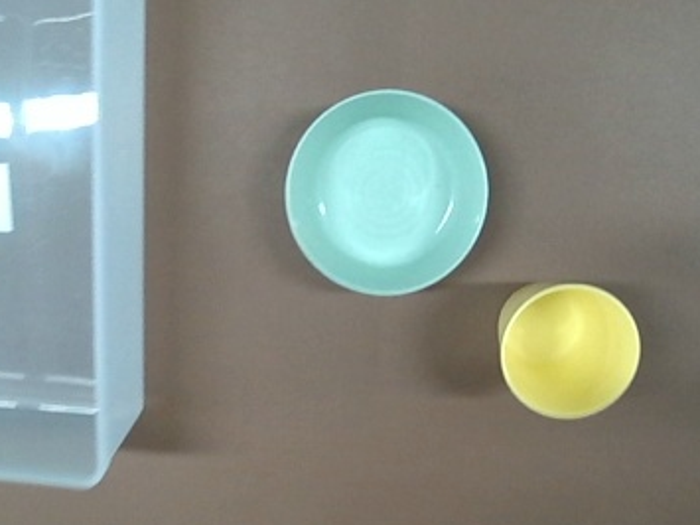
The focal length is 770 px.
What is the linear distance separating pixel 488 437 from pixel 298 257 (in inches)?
7.05

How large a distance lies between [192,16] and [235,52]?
35 millimetres

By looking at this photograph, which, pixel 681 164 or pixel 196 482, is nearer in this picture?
pixel 681 164

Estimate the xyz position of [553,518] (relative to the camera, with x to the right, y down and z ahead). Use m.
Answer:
(0.143, 0.180, 0.525)

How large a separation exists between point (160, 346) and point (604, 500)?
327 millimetres

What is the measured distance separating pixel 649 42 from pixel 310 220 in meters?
0.235

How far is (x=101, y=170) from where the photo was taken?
41.5 cm

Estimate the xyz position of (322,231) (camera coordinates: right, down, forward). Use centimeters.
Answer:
(-1.8, -1.9, 50.0)

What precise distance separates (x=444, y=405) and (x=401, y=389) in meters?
0.032

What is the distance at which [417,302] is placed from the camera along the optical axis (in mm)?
514

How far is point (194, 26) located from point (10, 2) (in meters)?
0.120

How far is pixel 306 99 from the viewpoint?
50.2cm

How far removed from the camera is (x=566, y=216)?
503 millimetres

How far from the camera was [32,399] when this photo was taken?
532mm

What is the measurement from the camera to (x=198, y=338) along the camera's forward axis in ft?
1.715

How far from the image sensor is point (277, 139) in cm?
50.5

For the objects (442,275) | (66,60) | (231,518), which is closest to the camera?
(442,275)

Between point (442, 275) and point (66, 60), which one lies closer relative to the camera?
point (442, 275)

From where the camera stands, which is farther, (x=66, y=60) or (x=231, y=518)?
(x=231, y=518)

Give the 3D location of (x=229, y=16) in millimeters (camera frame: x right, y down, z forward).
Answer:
(-76, -154, 497)

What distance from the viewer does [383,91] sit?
0.455m

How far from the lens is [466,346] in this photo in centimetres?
51.5

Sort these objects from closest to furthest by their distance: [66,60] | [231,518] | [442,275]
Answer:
[442,275], [66,60], [231,518]
